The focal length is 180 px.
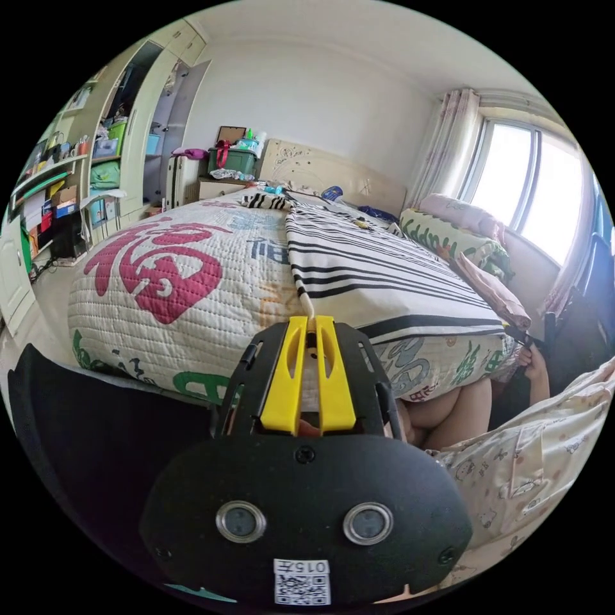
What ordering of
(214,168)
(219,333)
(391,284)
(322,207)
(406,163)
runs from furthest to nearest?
(406,163) → (214,168) → (322,207) → (391,284) → (219,333)

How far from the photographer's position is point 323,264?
1.157ft

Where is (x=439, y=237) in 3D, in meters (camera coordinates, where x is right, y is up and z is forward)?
(1.327, 0.789, 1.486)

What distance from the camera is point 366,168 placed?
260.7 centimetres

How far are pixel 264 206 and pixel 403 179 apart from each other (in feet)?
11.894

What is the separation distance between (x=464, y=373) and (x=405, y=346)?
17.26 inches

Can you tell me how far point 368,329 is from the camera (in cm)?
27.3

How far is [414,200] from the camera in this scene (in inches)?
99.33

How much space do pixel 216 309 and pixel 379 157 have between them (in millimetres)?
3923

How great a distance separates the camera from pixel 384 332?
0.893ft

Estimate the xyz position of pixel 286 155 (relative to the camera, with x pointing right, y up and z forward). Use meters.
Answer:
(-0.408, 2.659, 2.316)

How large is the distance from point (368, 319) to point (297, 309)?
4.52 inches

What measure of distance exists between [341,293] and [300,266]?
9.5cm

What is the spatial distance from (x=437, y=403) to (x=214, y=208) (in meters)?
1.230

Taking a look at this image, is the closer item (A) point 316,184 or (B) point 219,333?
(B) point 219,333

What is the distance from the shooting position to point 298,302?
29.2 cm

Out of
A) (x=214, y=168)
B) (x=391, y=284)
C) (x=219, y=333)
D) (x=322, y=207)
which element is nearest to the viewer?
(x=219, y=333)

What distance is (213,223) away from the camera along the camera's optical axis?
1.253 feet

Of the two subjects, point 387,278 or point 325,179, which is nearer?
point 387,278

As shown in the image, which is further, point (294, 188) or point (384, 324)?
point (294, 188)

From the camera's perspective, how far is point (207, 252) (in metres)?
0.276

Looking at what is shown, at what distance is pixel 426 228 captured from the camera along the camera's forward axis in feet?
5.385

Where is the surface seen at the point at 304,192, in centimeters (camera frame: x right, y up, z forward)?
(-9.5, 181.3, 234.3)
